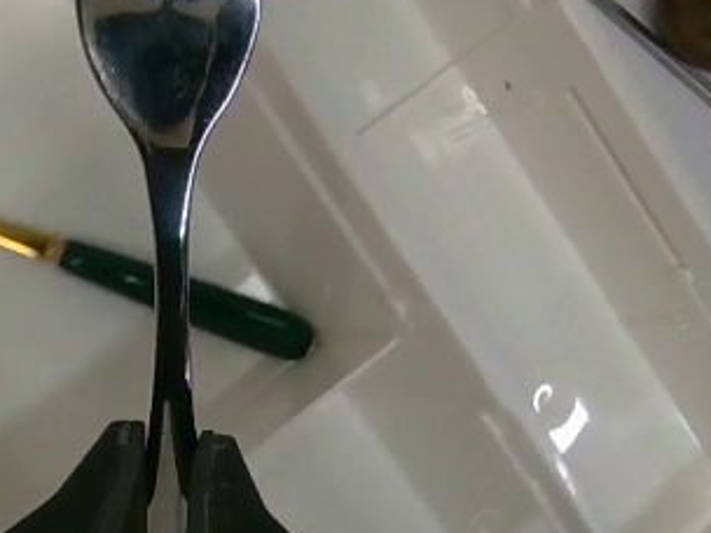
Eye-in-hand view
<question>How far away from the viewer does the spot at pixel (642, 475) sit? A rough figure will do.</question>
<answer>0.34 m</answer>
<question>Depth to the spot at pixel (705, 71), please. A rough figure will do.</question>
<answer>0.36 m</answer>
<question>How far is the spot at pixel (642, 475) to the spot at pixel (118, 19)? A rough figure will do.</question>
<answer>0.28 m</answer>
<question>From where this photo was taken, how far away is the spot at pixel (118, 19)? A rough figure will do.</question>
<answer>0.11 m</answer>
